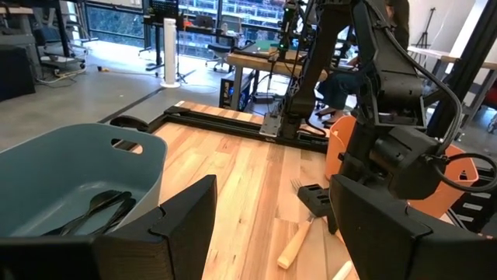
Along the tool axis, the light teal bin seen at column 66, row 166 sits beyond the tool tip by 0.276 meters.
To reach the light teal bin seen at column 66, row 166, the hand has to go left.
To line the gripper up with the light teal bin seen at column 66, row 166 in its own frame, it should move 0.317 meters left and 0.122 meters down.
